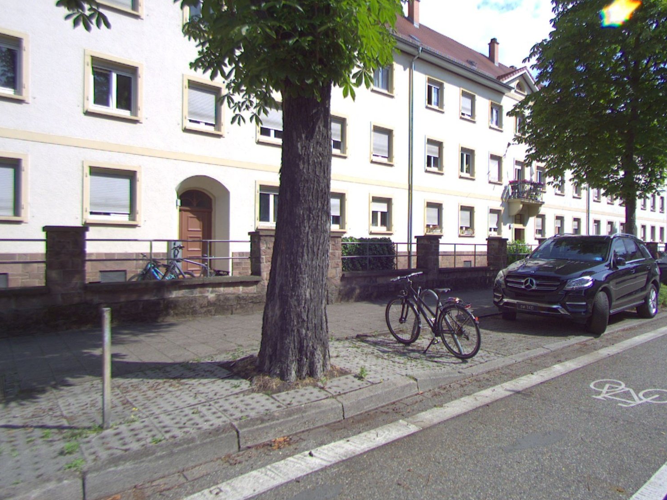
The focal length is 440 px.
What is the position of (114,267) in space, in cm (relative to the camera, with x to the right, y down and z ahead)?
(-630, 49, 1307)

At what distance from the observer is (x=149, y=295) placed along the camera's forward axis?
25.9 feet

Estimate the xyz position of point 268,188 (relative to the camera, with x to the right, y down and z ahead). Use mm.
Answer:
(-2345, -2155, 16269)

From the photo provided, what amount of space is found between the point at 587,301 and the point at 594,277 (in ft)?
3.61

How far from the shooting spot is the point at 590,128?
40.4 feet

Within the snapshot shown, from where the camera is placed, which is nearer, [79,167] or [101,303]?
[101,303]

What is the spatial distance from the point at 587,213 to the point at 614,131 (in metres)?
23.1

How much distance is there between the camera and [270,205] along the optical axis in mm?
16374

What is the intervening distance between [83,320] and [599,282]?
891cm

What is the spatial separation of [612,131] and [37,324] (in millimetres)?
13842

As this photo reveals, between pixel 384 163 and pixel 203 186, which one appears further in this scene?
pixel 384 163

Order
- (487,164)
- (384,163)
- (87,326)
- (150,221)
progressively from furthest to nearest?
1. (487,164)
2. (384,163)
3. (150,221)
4. (87,326)

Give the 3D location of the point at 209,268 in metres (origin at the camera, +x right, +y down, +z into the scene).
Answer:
(-2.43, 0.34, 8.85)

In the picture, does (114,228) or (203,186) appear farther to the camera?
(203,186)

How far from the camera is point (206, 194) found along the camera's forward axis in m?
15.5

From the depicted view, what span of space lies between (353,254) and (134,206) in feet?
22.6

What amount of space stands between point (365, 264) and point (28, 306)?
7.36 m

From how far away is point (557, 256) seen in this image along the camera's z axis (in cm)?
872

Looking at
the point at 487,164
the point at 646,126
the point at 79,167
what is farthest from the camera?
the point at 487,164

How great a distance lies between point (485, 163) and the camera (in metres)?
24.3

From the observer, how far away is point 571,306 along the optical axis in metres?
7.43

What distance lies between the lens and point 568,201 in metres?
30.5

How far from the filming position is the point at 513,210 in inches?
1017
